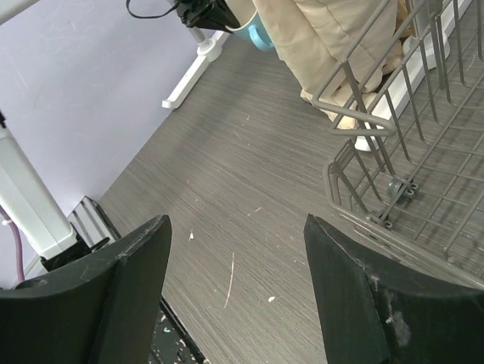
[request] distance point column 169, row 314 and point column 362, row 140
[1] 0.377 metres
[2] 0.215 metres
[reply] [1]
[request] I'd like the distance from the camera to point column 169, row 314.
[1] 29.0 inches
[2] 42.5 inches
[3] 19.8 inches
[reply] [3]
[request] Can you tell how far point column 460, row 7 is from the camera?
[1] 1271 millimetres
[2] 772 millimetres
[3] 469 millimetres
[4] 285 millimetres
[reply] [3]
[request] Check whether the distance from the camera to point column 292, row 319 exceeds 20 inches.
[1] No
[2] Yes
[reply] [1]
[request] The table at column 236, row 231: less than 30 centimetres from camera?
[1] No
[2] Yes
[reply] [1]
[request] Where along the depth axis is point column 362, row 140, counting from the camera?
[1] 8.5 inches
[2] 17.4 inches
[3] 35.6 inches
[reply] [2]
